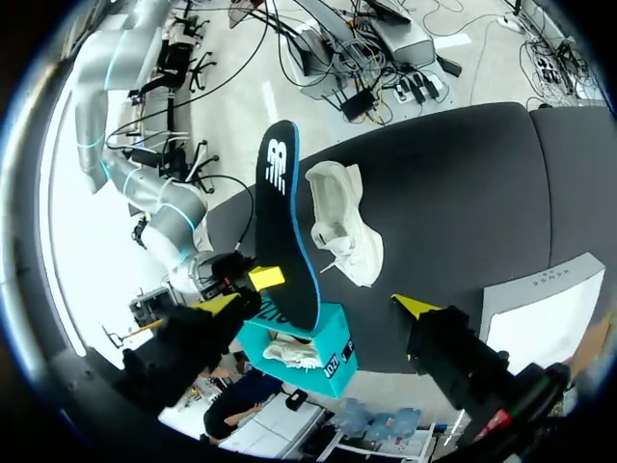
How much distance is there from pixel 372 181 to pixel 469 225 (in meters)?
0.23

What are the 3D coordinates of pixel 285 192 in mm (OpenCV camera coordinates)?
(-27, -34, 198)

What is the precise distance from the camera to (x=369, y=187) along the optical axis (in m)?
0.43

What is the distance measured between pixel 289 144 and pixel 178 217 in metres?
0.31

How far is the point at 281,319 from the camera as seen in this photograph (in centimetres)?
52.8

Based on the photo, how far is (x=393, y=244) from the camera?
0.43 meters

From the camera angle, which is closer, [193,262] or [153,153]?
[193,262]

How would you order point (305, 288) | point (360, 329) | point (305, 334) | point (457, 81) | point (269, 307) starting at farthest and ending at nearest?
point (457, 81) > point (269, 307) > point (360, 329) > point (305, 334) > point (305, 288)

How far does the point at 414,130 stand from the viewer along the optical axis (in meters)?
0.35

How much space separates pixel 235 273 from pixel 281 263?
9.2cm

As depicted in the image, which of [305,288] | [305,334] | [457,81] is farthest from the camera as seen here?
[457,81]

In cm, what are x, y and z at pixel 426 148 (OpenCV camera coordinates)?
(23.0, -16.0, 34.3)

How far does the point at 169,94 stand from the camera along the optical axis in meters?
2.38

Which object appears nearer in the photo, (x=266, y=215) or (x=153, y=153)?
(x=266, y=215)

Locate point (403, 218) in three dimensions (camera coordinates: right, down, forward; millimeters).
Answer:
(194, -19, 406)

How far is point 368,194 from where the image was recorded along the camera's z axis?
1.438ft

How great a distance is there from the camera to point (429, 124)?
326mm

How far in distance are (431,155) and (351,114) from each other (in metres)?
0.84

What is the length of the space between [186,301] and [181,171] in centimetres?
197.1

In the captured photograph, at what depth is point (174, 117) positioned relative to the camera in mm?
2727

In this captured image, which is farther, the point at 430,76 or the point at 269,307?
the point at 430,76

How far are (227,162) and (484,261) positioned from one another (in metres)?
2.20

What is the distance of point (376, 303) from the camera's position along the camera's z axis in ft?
1.59
